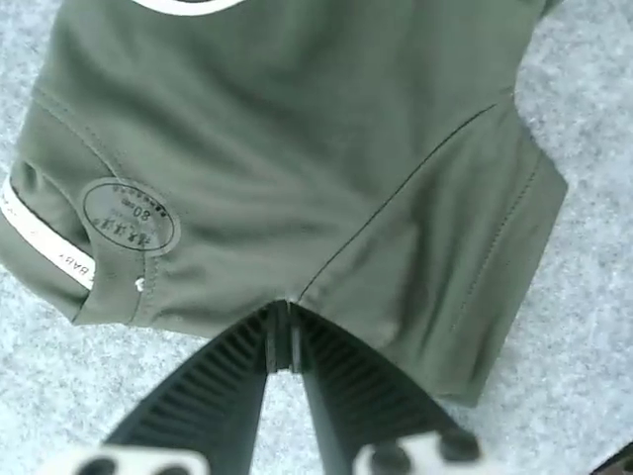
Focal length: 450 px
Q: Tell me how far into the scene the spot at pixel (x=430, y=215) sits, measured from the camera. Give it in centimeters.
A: 18.8 centimeters.
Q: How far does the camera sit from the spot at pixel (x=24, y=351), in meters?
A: 0.214 meters.
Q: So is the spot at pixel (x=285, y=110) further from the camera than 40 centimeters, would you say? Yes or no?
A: No.
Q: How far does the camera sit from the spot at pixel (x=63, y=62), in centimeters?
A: 16.3 centimeters.
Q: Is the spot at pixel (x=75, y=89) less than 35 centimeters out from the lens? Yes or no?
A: Yes.
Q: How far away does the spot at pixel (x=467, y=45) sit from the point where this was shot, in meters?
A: 0.164 meters.
